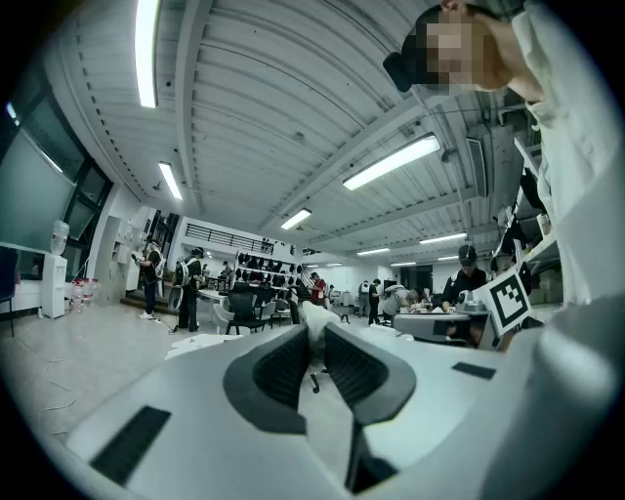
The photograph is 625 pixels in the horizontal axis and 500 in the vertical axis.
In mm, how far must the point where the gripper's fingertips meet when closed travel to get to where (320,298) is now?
4049

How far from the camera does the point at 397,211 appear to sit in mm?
2794

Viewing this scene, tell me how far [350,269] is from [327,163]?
3.624 meters

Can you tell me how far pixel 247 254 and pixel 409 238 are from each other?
489.1 centimetres

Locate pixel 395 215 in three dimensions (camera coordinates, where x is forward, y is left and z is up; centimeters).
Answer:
(283.8, -179.8, 76.2)

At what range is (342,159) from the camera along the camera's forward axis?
1.634m

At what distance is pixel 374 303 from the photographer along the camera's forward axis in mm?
4163

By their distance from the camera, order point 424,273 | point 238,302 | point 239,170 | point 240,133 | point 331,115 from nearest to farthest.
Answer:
point 331,115 → point 240,133 → point 239,170 → point 238,302 → point 424,273

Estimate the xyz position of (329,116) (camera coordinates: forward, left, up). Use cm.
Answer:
(122.6, -19.0, 141.8)

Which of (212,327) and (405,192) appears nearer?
(405,192)

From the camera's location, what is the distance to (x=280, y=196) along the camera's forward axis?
9.499 ft

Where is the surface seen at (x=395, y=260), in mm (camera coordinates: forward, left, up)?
(4565, -2812, -313)

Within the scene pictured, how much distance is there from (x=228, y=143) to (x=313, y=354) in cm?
243.0

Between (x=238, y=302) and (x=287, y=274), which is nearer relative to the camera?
(x=238, y=302)

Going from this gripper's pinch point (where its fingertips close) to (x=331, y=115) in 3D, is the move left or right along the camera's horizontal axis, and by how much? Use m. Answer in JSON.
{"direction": "right", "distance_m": 0.201}

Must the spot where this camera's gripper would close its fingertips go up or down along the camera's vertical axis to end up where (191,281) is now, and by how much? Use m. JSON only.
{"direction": "down", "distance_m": 0.504}

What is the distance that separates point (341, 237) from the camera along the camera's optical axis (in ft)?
14.249

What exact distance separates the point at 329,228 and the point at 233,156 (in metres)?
3.016

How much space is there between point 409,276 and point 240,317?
5249mm

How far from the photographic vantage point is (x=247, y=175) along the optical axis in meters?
2.263

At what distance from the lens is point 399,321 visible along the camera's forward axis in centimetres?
18.9

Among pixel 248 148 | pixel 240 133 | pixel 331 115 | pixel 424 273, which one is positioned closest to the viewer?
pixel 331 115

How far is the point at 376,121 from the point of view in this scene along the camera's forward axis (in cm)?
116.0

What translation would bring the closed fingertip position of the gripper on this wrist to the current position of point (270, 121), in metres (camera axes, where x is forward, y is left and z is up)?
(1.203, 0.477, 1.520)

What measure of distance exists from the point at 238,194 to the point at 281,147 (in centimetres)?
168.4

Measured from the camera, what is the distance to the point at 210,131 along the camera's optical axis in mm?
1358

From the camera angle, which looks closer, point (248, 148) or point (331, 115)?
point (331, 115)
